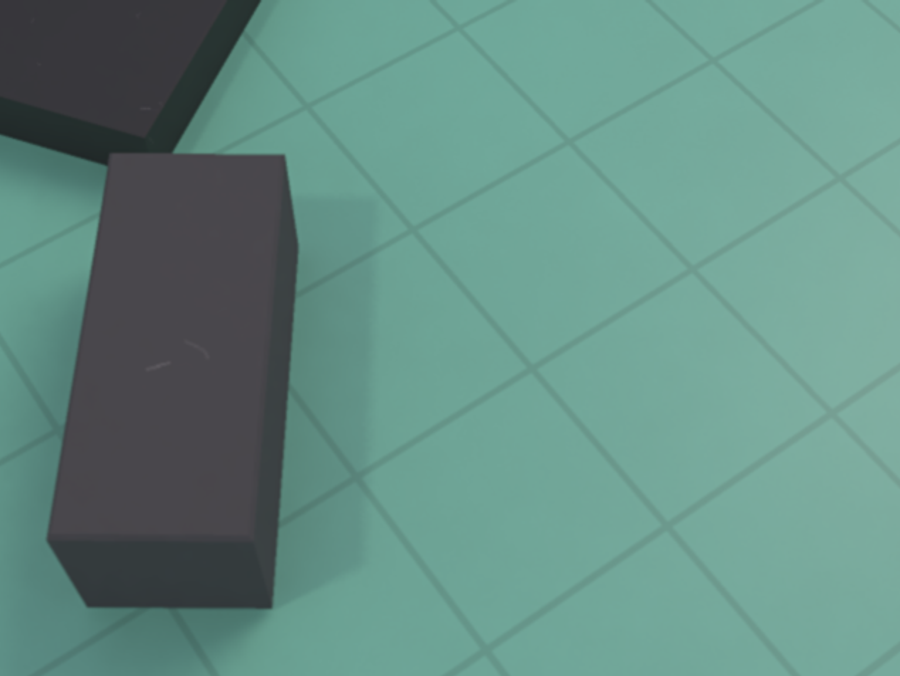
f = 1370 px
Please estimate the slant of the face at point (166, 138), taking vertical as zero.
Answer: 0 deg
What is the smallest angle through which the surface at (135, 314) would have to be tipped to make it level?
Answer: 0 deg
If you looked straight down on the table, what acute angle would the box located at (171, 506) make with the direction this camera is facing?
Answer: 0 deg
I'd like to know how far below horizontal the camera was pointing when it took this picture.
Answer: 58 deg
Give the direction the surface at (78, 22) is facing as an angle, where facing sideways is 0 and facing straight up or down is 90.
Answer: 90 deg
